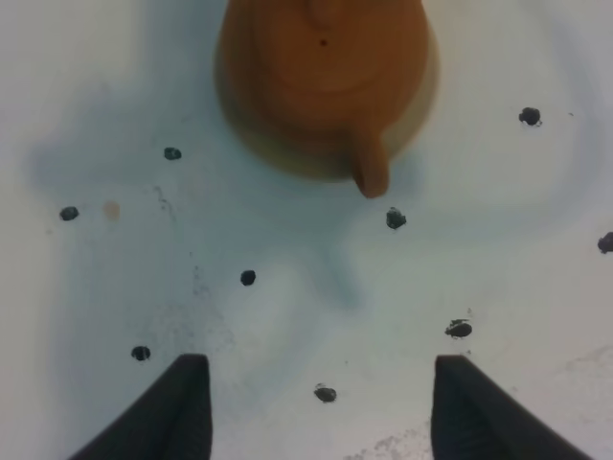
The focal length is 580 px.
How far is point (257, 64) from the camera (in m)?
0.23
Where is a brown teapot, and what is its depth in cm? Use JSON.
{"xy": [327, 71], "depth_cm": 22.4}
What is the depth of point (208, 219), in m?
0.29
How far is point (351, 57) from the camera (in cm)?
22.4
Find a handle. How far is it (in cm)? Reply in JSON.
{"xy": [371, 163], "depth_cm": 23.8}
